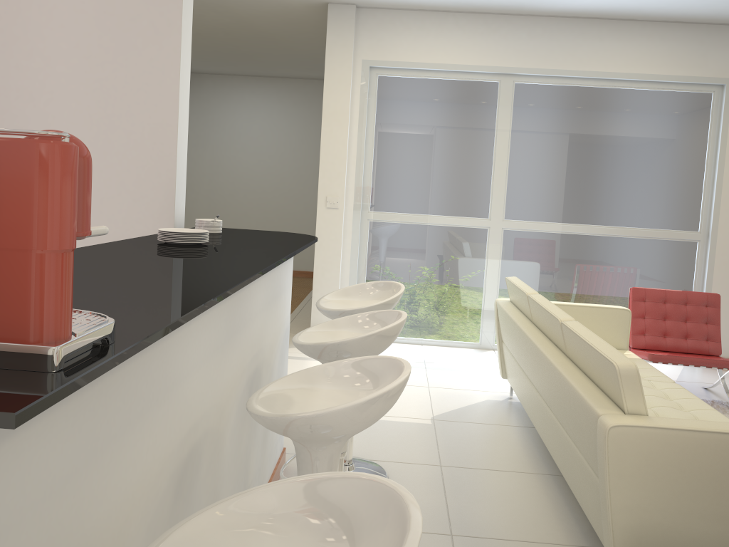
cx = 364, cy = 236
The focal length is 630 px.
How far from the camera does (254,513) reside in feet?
3.63

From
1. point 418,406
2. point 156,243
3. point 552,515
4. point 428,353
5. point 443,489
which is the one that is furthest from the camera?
point 428,353

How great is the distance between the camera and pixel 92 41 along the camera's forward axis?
3.22 meters

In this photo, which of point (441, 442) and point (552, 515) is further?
point (441, 442)

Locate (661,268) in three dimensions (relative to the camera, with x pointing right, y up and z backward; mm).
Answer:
(2841, -312, -6024)

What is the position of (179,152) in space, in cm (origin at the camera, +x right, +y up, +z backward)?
(-96, 43, -328)

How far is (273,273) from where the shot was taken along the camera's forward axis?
2.73 meters

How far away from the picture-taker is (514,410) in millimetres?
4433

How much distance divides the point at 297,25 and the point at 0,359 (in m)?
6.42

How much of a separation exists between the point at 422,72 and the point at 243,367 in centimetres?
436

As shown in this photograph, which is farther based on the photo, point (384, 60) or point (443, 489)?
point (384, 60)

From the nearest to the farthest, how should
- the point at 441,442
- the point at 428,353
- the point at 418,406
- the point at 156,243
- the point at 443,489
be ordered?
the point at 156,243
the point at 443,489
the point at 441,442
the point at 418,406
the point at 428,353

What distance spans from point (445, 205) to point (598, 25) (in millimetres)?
2167

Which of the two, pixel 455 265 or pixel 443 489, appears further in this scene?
pixel 455 265

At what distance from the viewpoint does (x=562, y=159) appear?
600 centimetres

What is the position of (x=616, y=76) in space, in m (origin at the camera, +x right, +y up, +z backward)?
(2.34, 1.48, -5.86)

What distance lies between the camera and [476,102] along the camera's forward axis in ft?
19.7

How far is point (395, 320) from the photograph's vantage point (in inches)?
98.7

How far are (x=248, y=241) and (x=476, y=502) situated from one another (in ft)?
5.52

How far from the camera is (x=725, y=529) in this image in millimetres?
2158

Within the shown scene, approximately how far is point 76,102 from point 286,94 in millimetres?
7054

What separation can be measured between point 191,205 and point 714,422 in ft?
30.0

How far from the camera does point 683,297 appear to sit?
5.15m
